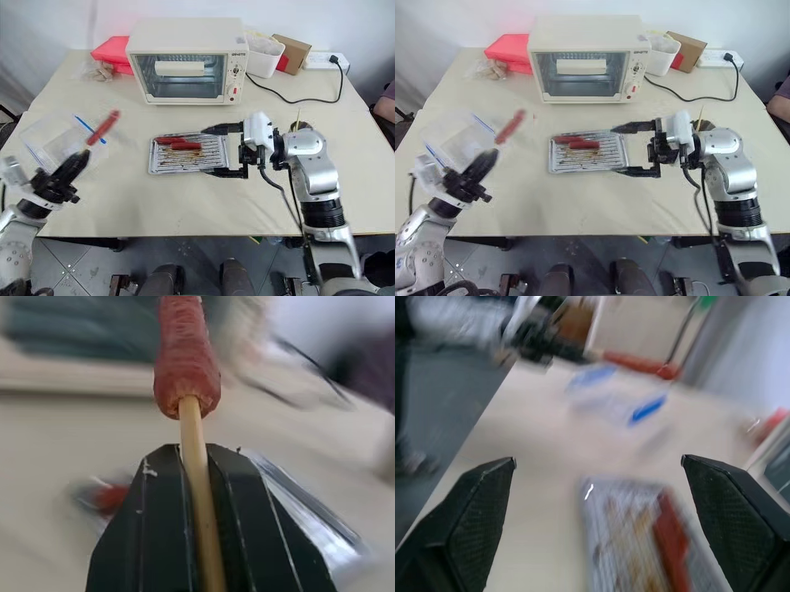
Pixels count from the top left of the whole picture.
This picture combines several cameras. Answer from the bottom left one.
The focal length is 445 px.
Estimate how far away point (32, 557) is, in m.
0.233
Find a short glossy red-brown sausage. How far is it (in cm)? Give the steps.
Location: (186, 352)
Endpoints: (159, 351), (213, 351)
Size in pixels = 213 - 159 = 54 px
Actual size ≈ 1.6 cm
Depth = focal length * actual size / size in pixels = 445 * 1.6 / 54 = 13.2 cm
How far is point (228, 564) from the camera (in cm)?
6.8
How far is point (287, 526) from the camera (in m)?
0.069
